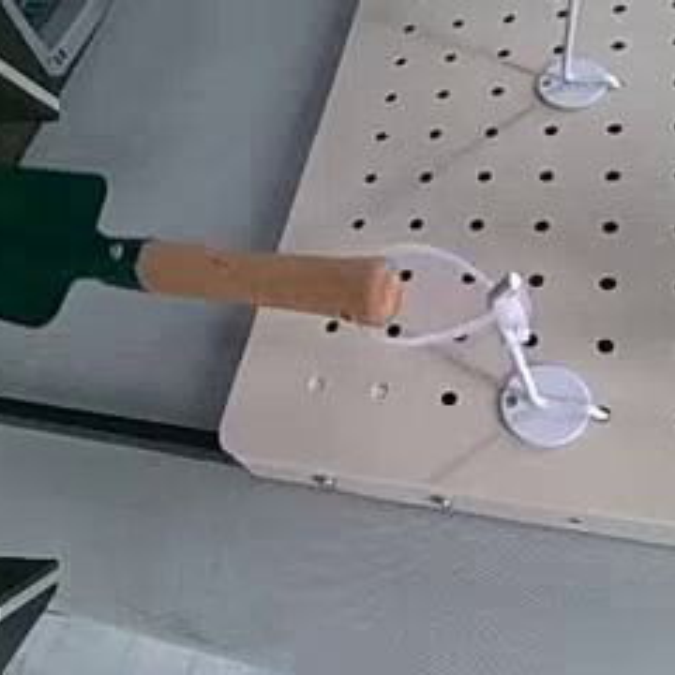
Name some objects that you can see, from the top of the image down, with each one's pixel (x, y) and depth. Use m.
white metal hook: [572, 82]; 0.303 m
yellow handle: [367, 291]; 0.168 m
white metal hook: [510, 296]; 0.158 m

